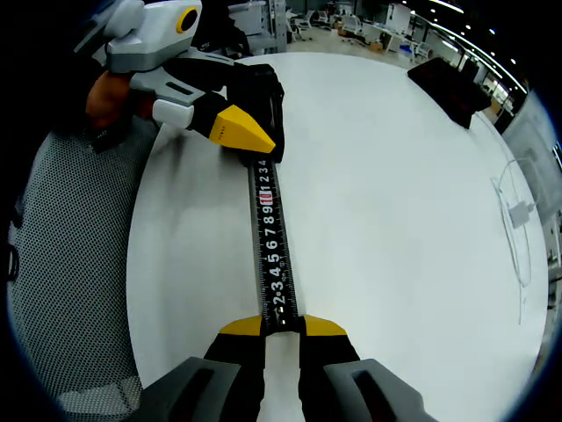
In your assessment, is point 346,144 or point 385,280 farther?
point 346,144

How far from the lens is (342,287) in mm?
131

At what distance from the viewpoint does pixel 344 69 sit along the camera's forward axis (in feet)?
0.885

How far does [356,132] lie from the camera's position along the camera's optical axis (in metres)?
0.191

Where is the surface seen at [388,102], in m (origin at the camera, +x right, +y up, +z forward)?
(0.176, 0.201, 0.223)

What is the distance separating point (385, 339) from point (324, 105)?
27.4 centimetres

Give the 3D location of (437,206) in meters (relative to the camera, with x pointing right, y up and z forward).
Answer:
(0.172, 0.019, 0.153)

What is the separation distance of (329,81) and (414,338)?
0.371m

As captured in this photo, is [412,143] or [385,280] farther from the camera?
[412,143]

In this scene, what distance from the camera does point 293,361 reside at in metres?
0.111

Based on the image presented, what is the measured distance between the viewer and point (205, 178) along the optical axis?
0.173 m

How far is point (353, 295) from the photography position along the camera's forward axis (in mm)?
128

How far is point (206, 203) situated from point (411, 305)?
0.206 meters

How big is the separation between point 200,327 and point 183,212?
4.15 inches

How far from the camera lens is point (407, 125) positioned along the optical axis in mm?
202

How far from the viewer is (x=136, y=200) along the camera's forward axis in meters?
0.169
